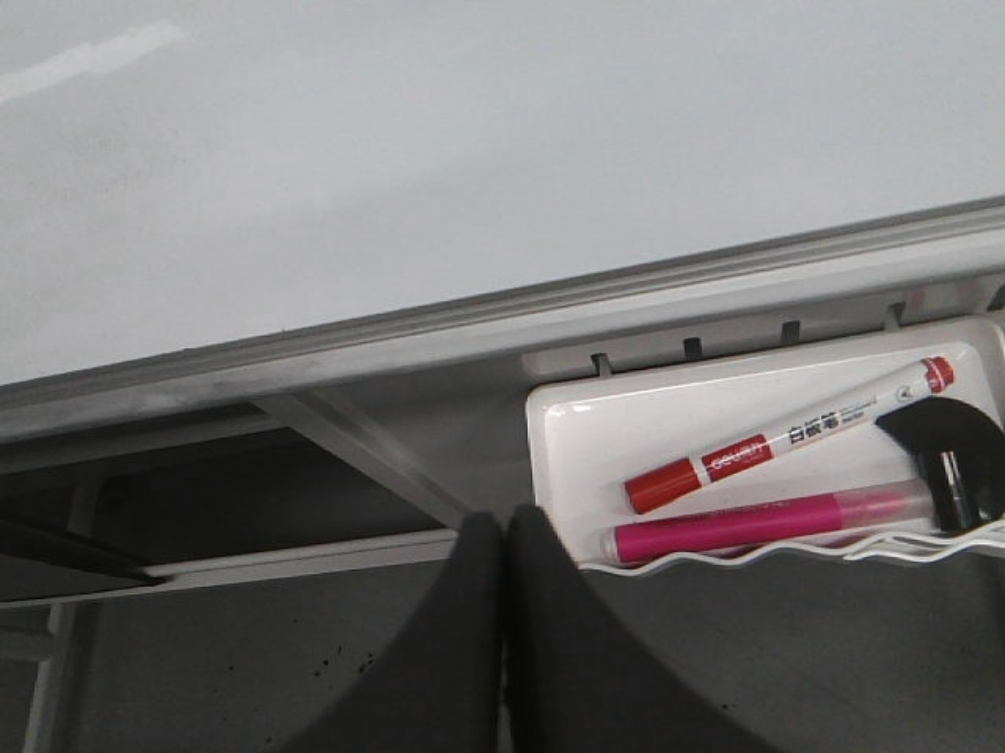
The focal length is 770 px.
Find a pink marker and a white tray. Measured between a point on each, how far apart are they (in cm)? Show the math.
Pink marker: at (856, 509), depth ≈ 31.5 cm
White tray: at (605, 430), depth ≈ 35.4 cm
Difference across the image ≈ 10.1 cm
Depth difference = 35.4 − 31.5 = 3.9 cm
Straight-line distance = √(difference across the image² + depth difference²) = √(10.1² + 3.9²) = 10.8 cm
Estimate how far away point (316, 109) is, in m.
0.197
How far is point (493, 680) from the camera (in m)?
0.072
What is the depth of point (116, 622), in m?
1.224
